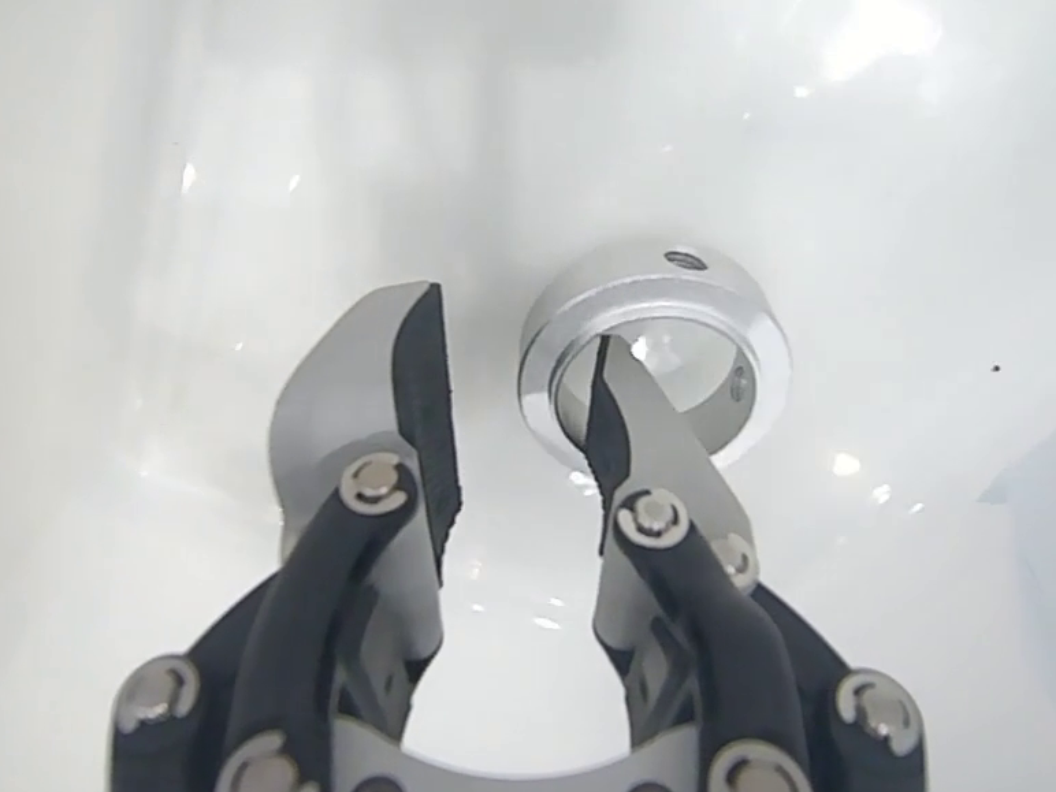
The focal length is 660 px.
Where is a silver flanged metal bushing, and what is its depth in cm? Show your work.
Position in the image: (636, 292)
Endpoints: (521, 356), (790, 351)
Span in the image = sqrt((790 - 521)**2 + (356 - 351)**2) = 269 px
Physical span ~ 5.0 cm
Distance = focal length * physical span / span in the image = 660 * 5.0 / 269 = 12.3 cm
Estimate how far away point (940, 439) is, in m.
0.155
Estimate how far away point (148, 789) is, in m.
0.062
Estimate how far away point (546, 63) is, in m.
0.101
